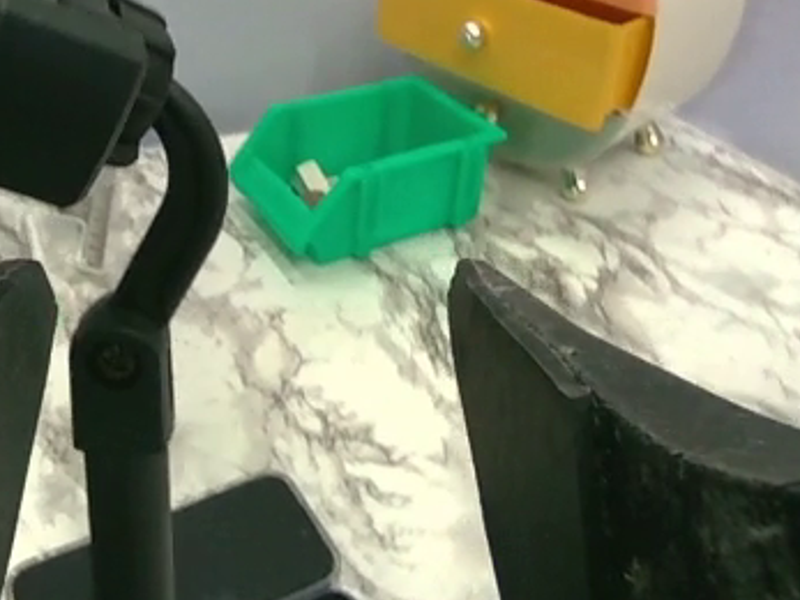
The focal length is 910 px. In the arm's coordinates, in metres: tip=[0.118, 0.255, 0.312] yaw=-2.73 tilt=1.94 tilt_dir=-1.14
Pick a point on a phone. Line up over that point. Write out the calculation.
Phone: pixel (254, 557)
Going straight down, the gripper lands: below the picture
Offset right in the picture ≈ 0.003 m
Offset up in the picture ≈ 0.171 m
Picture right, in the arm's axes = (cos(yaw), sin(yaw)) = (cos(-2.73), sin(-2.73)) = (-0.916, -0.400)
Picture up, in the arm's axes = (-sin(yaw), cos(yaw)) = (0.400, -0.916)
Move = offset right × picture right + offset up × picture up = 0.003 × (-0.916, -0.400) + 0.171 × (0.400, -0.916) = (0.066, -0.158) m
Goal = tip + move = (0.118, 0.255) + (0.066, -0.158) = (0.184, 0.097) m
Distance to move = √(0.066² + (-0.158)²) = 0.171 m
Lined up to begin with (within 0.02 m)? 0.171 ≥ 0.02, so no
